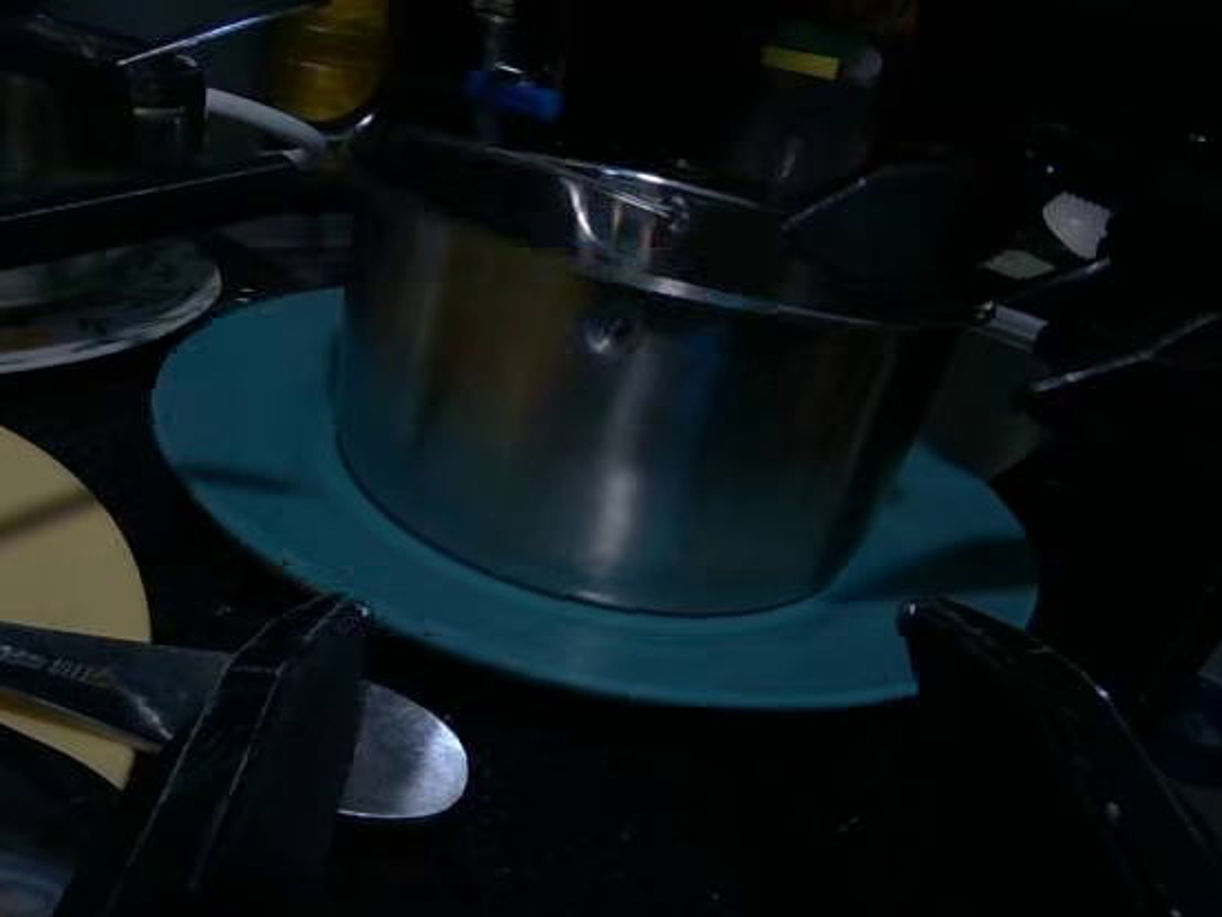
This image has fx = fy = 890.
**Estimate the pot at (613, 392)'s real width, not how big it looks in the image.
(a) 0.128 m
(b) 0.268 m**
(a) 0.128 m

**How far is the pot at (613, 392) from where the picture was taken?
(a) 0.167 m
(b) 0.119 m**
(a) 0.167 m

